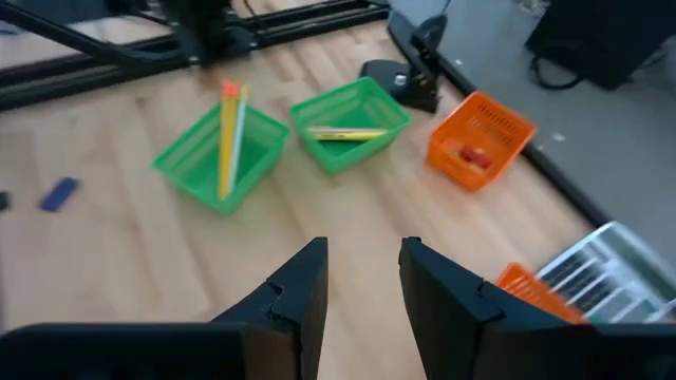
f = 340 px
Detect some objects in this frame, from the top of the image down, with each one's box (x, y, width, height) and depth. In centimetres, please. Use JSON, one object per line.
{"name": "green plastic basket", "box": [289, 77, 123, 97], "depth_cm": 57.1}
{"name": "yellow marker", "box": [218, 81, 21, 120], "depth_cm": 48.0}
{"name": "orange plastic basket", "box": [427, 91, 110, 100], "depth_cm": 57.9}
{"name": "green plastic basket", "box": [153, 104, 135, 111], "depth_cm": 47.5}
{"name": "yellow marker", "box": [313, 131, 73, 10], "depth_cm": 52.3}
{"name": "blue block", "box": [39, 177, 40, 35], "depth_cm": 43.5}

